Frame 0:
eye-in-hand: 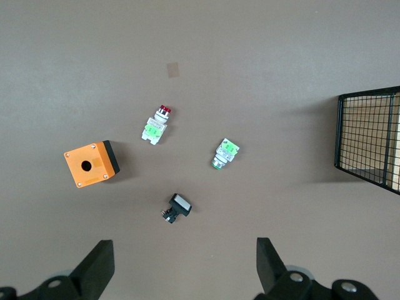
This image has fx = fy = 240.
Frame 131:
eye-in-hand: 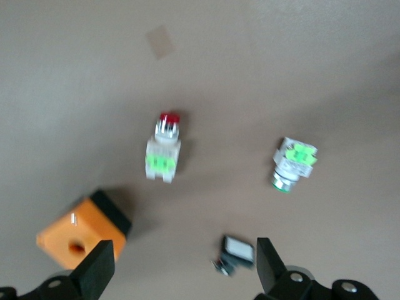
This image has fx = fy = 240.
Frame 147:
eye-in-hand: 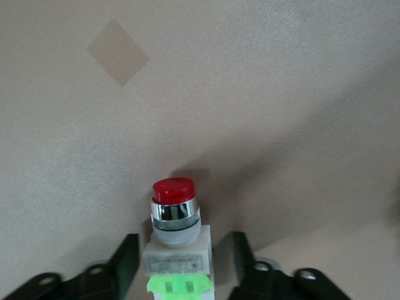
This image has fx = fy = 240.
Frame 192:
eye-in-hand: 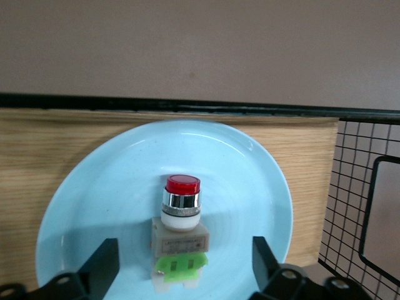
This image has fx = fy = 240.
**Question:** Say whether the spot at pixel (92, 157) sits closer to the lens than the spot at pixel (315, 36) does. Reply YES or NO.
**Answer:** YES

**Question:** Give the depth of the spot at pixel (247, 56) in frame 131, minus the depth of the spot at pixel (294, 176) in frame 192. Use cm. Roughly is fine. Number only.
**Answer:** 4

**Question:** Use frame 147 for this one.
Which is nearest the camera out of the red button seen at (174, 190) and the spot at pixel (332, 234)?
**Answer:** red button seen at (174, 190)

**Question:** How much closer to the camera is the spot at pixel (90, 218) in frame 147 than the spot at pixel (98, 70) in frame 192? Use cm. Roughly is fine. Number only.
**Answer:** 14

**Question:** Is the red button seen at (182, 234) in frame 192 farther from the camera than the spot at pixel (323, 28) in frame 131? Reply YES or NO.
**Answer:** NO

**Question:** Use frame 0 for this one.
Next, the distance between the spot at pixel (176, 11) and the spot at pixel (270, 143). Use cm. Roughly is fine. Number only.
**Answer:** 34

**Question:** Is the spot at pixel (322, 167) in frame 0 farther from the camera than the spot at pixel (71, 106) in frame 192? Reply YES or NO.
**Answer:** YES

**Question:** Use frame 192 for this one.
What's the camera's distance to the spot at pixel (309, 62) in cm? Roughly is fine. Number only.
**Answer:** 39

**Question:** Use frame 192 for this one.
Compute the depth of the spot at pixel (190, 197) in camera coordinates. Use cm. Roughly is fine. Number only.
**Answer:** 16

